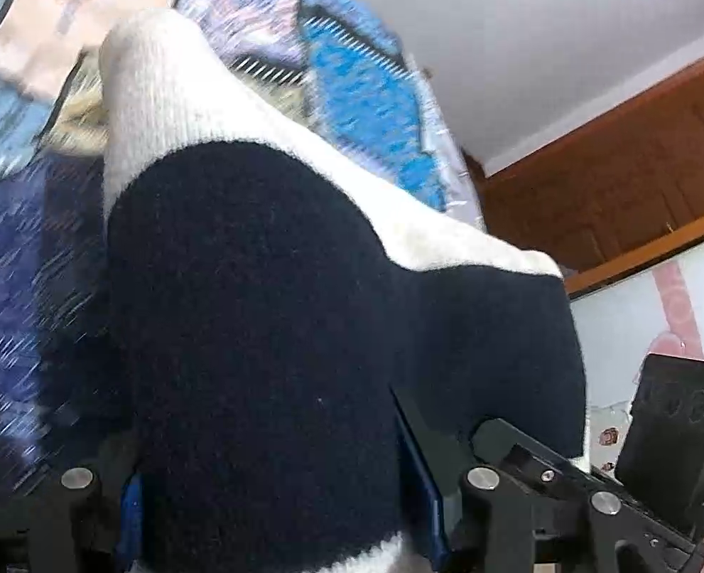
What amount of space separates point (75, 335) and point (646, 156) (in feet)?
7.738

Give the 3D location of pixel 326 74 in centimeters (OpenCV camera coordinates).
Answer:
(-2.4, -25.8, 48.9)

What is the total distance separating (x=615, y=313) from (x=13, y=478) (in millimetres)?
1546

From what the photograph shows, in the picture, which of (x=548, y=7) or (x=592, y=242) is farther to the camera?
(x=592, y=242)

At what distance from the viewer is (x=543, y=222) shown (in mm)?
2127

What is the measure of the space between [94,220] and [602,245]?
2157 millimetres

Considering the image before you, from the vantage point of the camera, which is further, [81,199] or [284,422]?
[81,199]

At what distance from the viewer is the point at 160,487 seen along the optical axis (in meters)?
0.077

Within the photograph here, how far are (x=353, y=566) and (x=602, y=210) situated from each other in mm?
2254

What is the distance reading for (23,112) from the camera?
0.255 metres

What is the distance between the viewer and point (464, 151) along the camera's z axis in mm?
2371

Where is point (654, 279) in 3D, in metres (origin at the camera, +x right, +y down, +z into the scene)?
(1.014, -0.020, 1.194)

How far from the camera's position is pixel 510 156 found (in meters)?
2.366

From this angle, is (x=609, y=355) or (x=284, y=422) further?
(x=609, y=355)

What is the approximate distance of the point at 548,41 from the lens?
1.593 metres

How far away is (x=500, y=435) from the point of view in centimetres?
18.1

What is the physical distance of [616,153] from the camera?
1.880m

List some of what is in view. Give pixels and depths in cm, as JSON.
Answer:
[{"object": "bunched navy-and-cream knit garment", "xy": [266, 338], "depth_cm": 9.0}]
